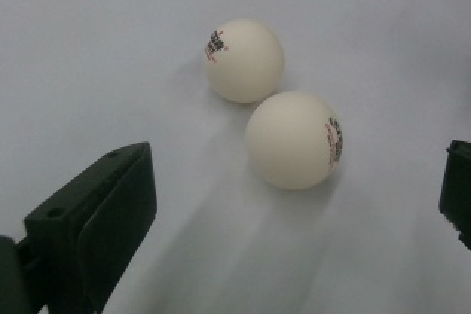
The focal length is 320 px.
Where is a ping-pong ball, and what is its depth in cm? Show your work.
Position in the image: (293, 128)
Edges: (284, 92), (303, 187)
Size in the image = √((303 − 284)² + (187 − 92)²) = 97 px
True size ≈ 3.7 cm
Distance from the camera = focal length × true size / size in the image = 320 × 3.7 / 97 = 12.2 cm
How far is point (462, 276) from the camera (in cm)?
13.1
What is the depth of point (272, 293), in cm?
11.6
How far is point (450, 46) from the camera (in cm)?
23.6
